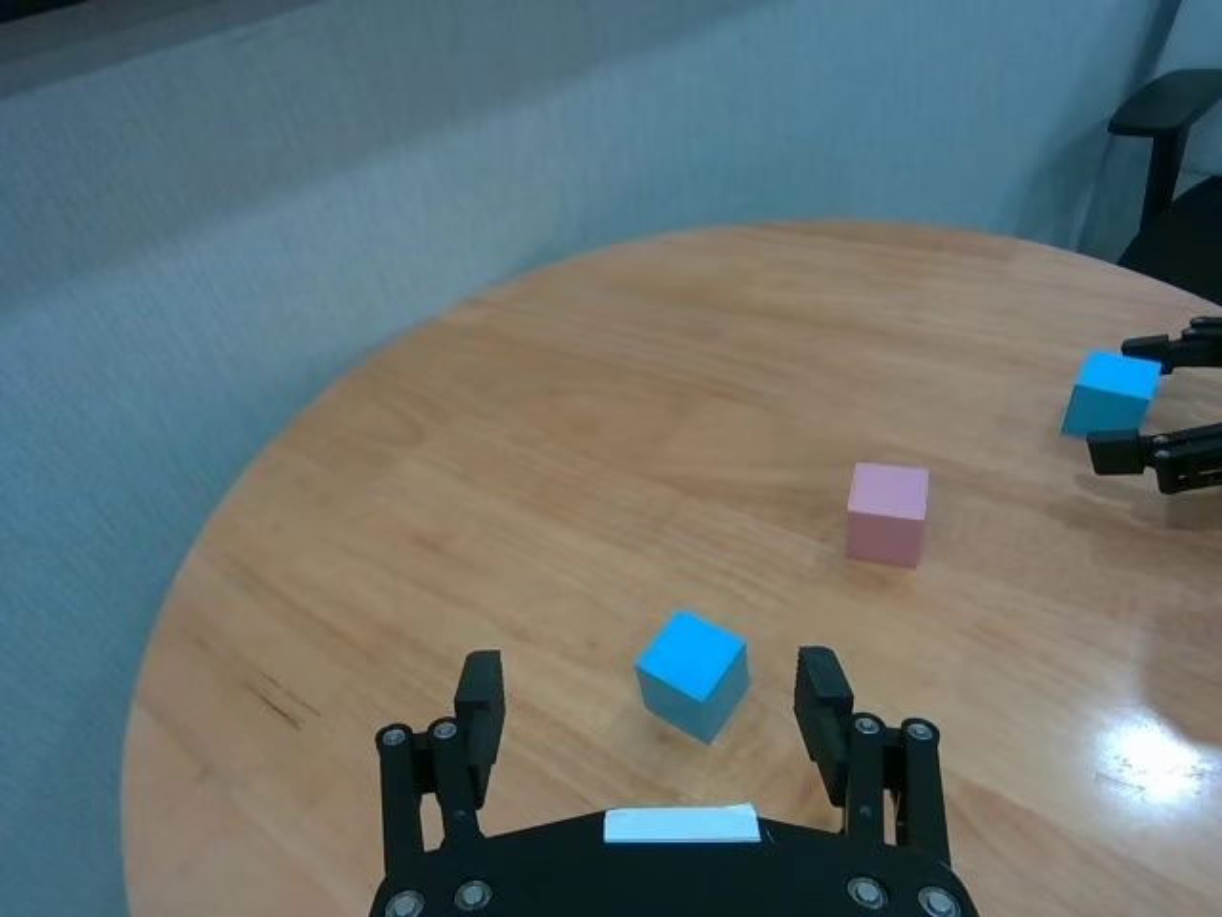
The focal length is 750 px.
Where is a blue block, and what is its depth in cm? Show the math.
Position in the image: (694, 679)
Endpoints: (664, 719), (721, 629)
Span in pixels = √((721 - 664)² + (719 - 629)²) = 107 px
Actual span ≈ 4.1 cm
Depth = focal length · actual span / span in pixels = 750 · 4.1 / 107 = 28.7 cm
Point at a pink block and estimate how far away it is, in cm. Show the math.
Position in the image: (888, 497)
Endpoints: (880, 561), (892, 466)
Span in pixels = √((892 - 880)² + (561 - 466)²) = 96 px
Actual span ≈ 4.1 cm
Depth = focal length · actual span / span in pixels = 750 · 4.1 / 96 = 32.0 cm
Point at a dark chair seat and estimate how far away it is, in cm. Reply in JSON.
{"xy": [1177, 249], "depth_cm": 101.2}
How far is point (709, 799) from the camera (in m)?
0.26
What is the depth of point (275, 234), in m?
0.47
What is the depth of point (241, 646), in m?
0.35
